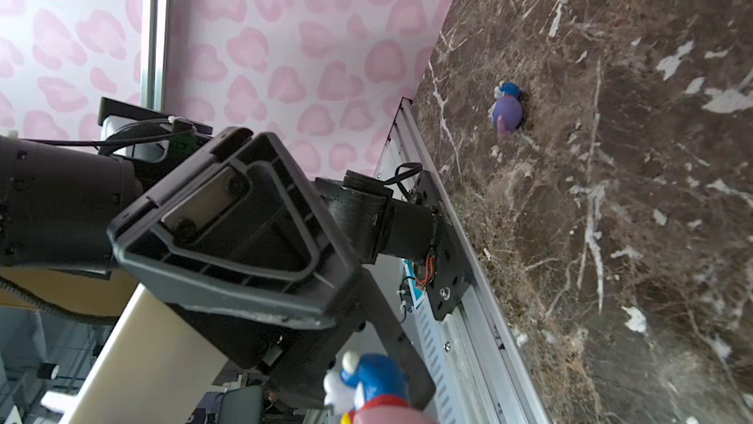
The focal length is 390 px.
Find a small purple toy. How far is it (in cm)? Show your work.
Position in the image: (505, 111)
Endpoints: (502, 83), (508, 132)
Span in pixels = sqrt((508 - 502)^2 + (132 - 83)^2) = 49 px
Real span: about 4.7 cm
Depth = focal length * real span / span in pixels = 390 * 4.7 / 49 = 37.4 cm
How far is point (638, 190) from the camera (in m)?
0.24
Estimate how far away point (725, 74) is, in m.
0.20
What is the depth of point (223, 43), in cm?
60.9
